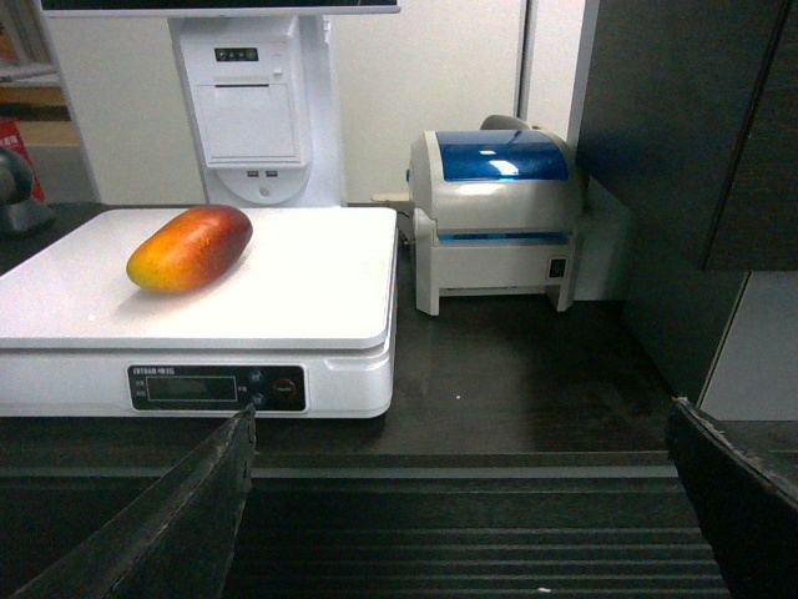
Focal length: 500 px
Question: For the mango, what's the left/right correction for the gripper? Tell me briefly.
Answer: Around 18 centimetres left.

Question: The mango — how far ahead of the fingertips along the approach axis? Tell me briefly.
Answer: 29 centimetres or so.

